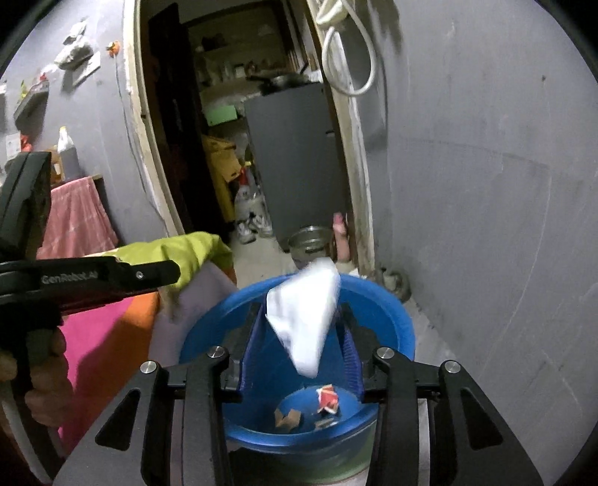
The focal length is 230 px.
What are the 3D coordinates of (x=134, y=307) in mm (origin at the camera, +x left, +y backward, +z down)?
(166, -188, 60)

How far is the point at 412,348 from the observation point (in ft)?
0.61

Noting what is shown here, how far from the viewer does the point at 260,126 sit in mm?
958

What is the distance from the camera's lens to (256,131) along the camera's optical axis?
38.07 inches

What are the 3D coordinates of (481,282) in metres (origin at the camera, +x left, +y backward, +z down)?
(-0.422, -0.393, 0.076)

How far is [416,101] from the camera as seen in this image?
0.45 metres

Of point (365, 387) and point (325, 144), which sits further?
point (325, 144)

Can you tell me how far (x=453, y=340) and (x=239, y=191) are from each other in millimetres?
1563

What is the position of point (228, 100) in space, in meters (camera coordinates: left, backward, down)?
(0.580, -1.593, -1.264)

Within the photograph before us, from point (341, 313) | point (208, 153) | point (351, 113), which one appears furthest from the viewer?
point (208, 153)

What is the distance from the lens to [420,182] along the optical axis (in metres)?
0.58

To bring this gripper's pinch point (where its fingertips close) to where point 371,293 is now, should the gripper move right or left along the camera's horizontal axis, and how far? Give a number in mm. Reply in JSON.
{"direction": "right", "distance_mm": 99}

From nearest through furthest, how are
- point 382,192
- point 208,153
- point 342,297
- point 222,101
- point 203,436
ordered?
point 203,436, point 342,297, point 382,192, point 208,153, point 222,101

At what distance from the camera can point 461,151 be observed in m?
0.37

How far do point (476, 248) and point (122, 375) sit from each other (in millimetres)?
620

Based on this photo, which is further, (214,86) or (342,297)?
(214,86)

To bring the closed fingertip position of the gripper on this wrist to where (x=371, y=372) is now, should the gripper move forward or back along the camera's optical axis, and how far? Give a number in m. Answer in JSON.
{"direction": "back", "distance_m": 0.059}

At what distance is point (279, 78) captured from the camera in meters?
1.03

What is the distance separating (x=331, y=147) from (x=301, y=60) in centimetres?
107.7

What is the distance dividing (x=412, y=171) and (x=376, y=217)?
0.26 meters

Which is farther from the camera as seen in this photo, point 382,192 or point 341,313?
point 382,192

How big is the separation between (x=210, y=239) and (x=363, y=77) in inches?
27.44

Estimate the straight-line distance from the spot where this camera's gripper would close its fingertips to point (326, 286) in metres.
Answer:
0.03

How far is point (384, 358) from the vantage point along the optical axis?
0.07m

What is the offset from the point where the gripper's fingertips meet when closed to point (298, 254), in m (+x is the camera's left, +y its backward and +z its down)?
(-0.008, -0.923, -0.013)

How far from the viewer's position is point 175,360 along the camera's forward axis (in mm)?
198

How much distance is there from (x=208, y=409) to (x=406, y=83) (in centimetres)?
71.5
